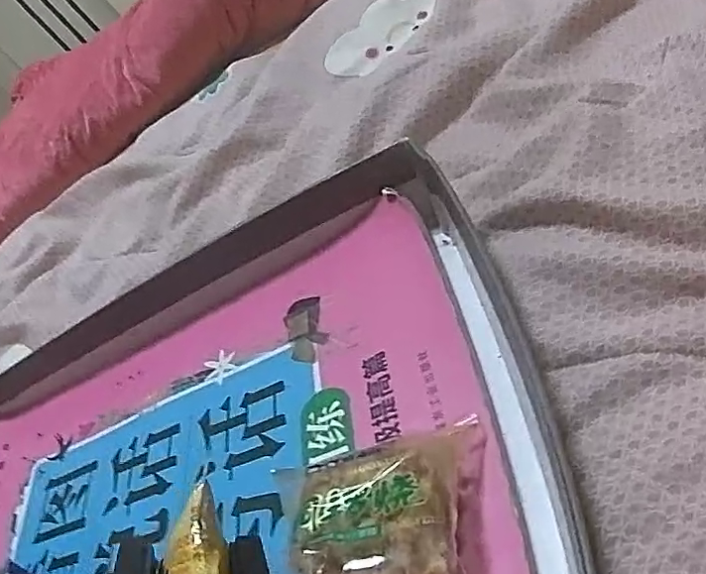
Along the camera's viewing axis, point (300, 387) is 8.7 in out.
Measured from the camera, point (484, 516) is 5.9 in away.
For point (284, 112) versus point (392, 267), the deeper object is point (284, 112).
The real-world distance between point (635, 52) and point (300, 387) is approximately 8.2 in.
A string stretched from point (392, 267) to point (78, 301) would measure 9.3 in.
Judging by eye, point (635, 52) is 9.4 in from the camera.
Point (78, 301) lies at roughly 14.6 in from the camera.
From the lens, point (35, 69) is about 50.7 in away.
